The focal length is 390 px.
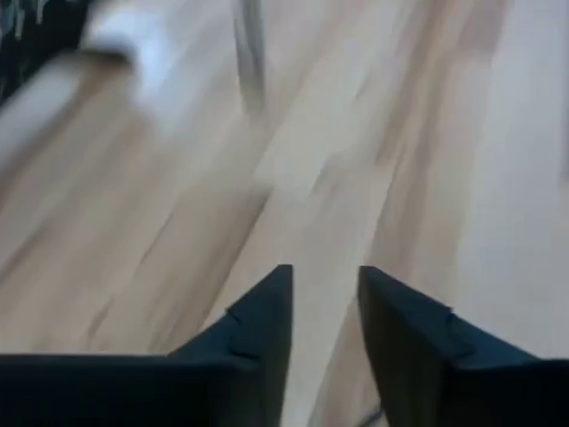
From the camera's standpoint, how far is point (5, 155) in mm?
326

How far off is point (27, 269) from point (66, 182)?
75 mm

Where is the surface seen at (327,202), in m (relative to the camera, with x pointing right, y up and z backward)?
(0.027, 0.007, -0.236)

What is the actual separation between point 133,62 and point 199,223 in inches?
8.80

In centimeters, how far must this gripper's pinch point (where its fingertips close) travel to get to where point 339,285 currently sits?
9.7

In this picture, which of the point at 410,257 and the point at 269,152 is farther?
the point at 269,152

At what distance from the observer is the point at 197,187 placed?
263mm

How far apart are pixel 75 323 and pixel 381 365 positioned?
19.7 cm

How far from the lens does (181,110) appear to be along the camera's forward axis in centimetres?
31.6

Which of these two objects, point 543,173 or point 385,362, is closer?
point 385,362

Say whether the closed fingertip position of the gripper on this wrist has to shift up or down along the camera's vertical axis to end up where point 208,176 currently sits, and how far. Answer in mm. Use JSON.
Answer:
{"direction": "up", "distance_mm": 46}

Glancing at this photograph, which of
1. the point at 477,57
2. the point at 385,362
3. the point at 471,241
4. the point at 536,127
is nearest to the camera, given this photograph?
the point at 385,362

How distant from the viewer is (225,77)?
332mm

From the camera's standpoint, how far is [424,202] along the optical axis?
0.733ft

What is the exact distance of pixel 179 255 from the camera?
0.765 ft

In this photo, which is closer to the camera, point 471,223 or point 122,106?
point 471,223

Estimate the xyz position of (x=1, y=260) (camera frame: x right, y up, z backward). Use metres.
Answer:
(-0.189, -0.031, -0.257)

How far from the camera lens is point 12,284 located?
244 mm

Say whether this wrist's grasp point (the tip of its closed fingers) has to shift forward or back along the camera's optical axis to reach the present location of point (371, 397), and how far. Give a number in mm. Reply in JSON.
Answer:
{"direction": "forward", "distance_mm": 60}

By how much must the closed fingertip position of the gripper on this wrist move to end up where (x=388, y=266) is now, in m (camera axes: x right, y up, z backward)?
(0.044, -0.008, -0.095)

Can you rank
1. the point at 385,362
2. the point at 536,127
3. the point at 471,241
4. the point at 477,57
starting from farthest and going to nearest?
the point at 477,57
the point at 536,127
the point at 471,241
the point at 385,362

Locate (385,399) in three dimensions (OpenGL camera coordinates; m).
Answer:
(0.022, -0.041, -0.084)

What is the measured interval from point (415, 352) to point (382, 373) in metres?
0.021

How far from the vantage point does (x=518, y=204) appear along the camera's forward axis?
0.693 feet

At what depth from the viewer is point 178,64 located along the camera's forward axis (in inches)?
14.13

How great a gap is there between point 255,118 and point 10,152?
215 mm

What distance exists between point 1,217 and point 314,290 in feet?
0.788
